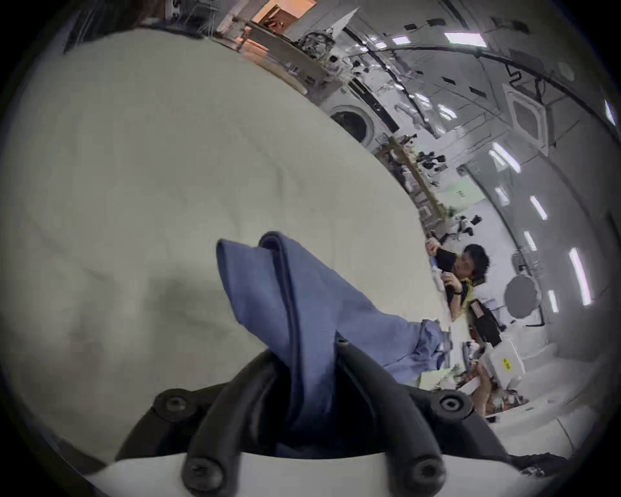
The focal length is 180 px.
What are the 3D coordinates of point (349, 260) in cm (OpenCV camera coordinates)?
(7.2, 2.1, 33.5)

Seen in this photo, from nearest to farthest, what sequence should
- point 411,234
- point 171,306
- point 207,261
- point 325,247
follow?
point 171,306
point 207,261
point 325,247
point 411,234

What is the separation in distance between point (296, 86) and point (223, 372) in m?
1.83

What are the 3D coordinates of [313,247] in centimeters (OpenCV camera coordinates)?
(0.4, -0.3, 28.1)

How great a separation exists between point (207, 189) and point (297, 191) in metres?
0.16

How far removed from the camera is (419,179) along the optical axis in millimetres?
1609

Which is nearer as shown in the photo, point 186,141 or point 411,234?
point 186,141

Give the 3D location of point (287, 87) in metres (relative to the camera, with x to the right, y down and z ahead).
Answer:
(-0.103, -0.717, 0.605)

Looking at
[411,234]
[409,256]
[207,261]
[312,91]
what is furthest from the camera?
[312,91]

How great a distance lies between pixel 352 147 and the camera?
0.74m

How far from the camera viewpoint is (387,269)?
43.5 centimetres

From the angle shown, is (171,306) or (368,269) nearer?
(171,306)

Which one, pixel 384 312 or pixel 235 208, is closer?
pixel 235 208

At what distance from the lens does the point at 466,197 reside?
380.5cm

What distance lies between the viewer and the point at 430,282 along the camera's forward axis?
2.311ft

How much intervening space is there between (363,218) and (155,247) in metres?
0.43

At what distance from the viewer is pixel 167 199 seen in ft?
0.49

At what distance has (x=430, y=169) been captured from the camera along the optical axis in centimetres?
357.5

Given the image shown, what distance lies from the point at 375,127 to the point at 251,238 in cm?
154.2

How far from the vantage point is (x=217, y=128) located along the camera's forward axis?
0.749ft

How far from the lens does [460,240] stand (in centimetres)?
333.2

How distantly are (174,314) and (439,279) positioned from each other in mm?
995

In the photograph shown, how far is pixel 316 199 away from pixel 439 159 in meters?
4.82
